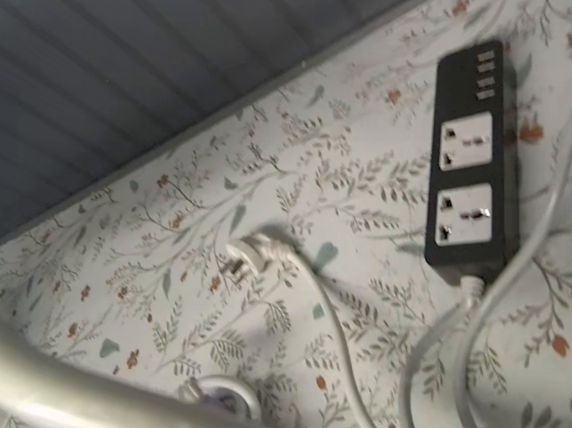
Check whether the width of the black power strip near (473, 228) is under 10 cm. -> yep
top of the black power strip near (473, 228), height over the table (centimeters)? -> 3.1 cm
